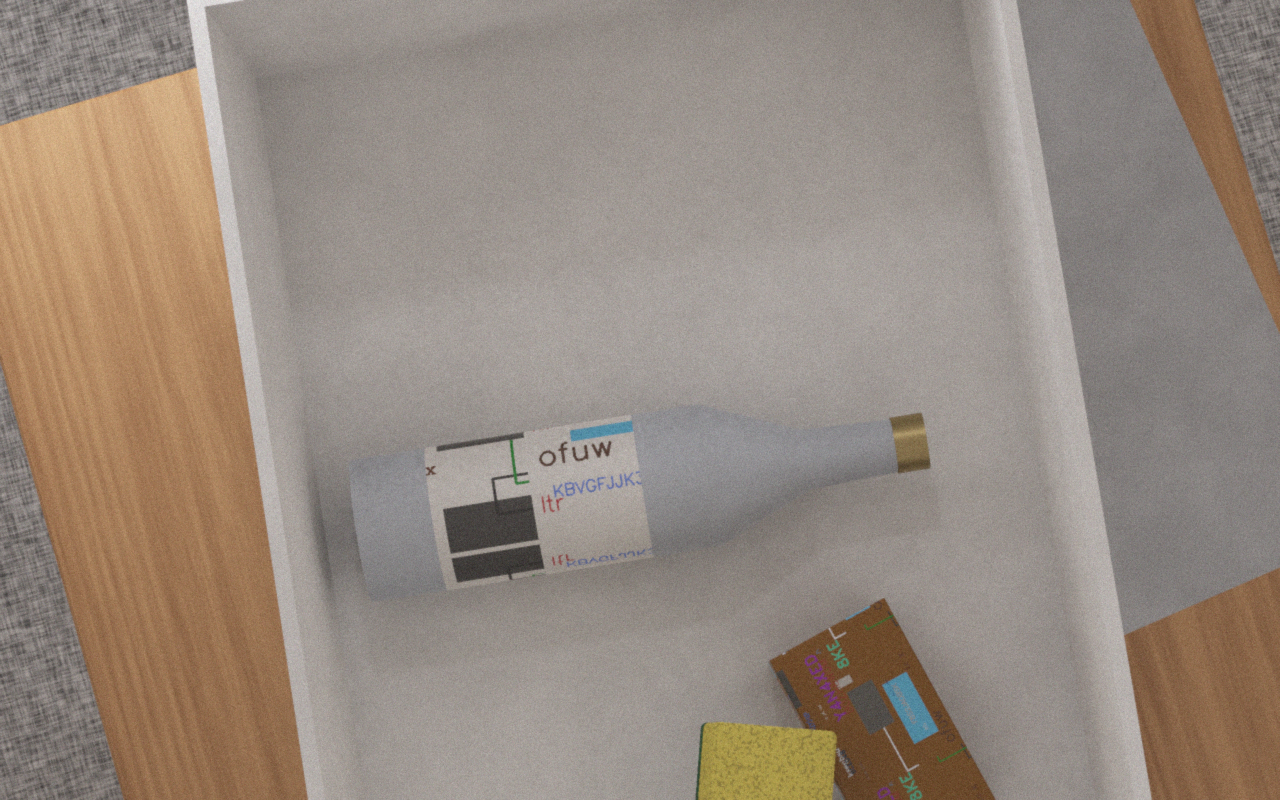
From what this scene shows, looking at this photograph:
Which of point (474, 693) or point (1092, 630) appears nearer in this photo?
point (1092, 630)

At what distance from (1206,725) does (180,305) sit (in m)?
0.595

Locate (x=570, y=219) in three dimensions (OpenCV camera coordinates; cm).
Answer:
(-3.8, -9.7, 221.6)

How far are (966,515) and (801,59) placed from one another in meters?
0.262

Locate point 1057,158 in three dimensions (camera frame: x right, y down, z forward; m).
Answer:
(0.225, -0.130, 2.216)

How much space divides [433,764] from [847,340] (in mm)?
317

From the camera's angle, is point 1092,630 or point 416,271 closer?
point 1092,630

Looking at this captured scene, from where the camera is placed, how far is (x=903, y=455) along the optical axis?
7.054 ft

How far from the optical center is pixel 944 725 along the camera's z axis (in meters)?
2.118

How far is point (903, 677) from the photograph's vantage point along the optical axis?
212.0cm

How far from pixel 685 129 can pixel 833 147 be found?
8.0 cm

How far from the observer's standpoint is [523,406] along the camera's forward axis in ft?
7.245

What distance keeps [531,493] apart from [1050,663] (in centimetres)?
29.7

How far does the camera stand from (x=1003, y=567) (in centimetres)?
219.5

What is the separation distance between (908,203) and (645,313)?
0.154 m

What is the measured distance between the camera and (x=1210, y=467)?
7.218 feet

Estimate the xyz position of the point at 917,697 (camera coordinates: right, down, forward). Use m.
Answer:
(0.143, 0.153, 2.119)

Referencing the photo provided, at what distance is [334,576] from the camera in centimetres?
220.3

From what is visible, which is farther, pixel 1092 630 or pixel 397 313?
pixel 397 313

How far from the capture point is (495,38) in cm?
222.3

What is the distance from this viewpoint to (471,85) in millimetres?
2223
